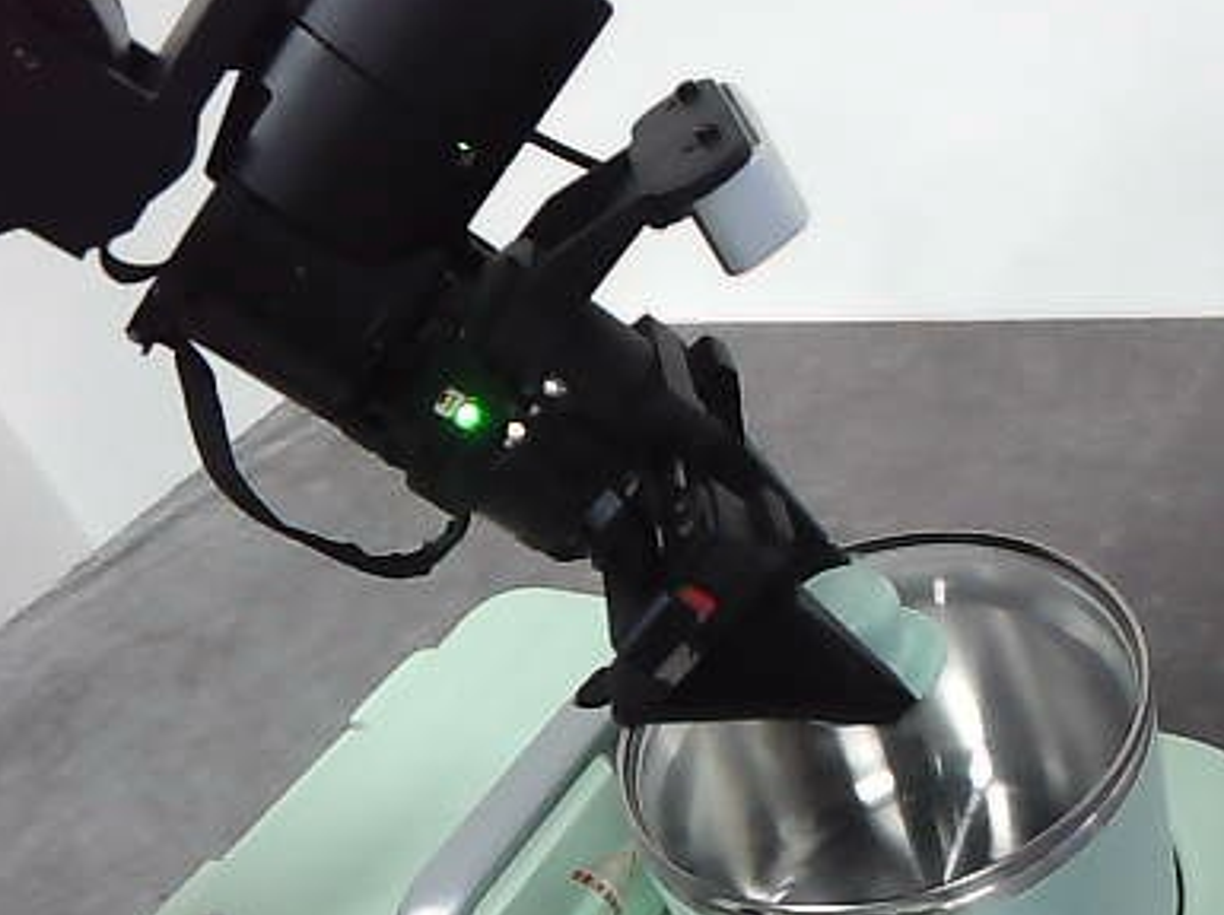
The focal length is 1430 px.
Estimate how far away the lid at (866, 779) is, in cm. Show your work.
Physical size ≈ 14.9 cm
Edge pixels: (705, 912), (1106, 583)
Size in pixels = sqrt((1106 - 705)^2 + (912 - 583)^2) = 519 px
Depth = focal length * physical size / size in pixels = 1430 * 14.9 / 519 = 41.1 cm
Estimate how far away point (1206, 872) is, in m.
0.45
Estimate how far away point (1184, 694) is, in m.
0.59
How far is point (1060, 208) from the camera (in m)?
0.82
